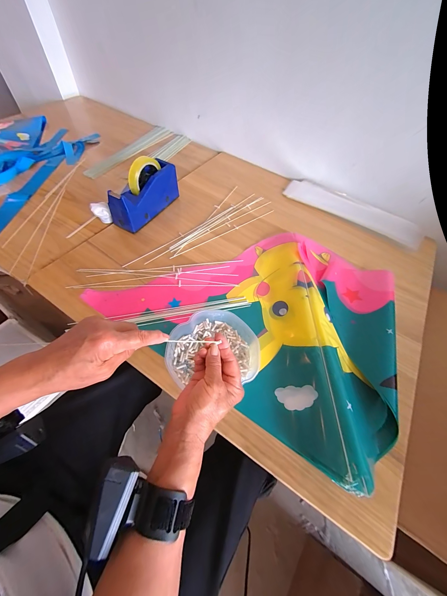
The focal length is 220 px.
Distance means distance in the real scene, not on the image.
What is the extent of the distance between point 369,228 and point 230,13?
1.011 m

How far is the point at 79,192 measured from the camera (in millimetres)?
677

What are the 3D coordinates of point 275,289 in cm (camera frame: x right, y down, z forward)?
(11.9, -1.9, 51.5)

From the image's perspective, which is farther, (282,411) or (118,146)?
(118,146)

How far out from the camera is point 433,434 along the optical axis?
444 mm

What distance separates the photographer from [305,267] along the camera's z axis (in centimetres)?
53.7

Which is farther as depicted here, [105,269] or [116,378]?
[105,269]

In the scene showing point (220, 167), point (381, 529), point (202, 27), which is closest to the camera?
point (381, 529)

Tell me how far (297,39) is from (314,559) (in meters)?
1.690

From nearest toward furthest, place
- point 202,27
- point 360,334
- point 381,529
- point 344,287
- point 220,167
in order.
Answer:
point 381,529
point 360,334
point 344,287
point 220,167
point 202,27

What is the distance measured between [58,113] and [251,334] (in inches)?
52.79

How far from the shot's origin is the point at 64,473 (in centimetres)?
32.0

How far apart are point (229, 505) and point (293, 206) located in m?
0.743

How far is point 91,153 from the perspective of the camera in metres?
0.799

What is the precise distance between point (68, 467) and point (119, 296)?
0.293 m

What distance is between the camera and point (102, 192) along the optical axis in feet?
2.240

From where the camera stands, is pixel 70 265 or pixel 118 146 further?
pixel 118 146

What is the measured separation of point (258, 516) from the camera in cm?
72.8

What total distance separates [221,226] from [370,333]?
44.6 centimetres

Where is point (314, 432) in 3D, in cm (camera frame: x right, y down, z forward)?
(14.0, 20.6, 34.3)

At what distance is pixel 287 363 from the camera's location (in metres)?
0.418

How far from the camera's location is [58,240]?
1.823 feet

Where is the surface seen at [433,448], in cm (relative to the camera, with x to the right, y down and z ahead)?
(40.4, 28.9, 43.1)
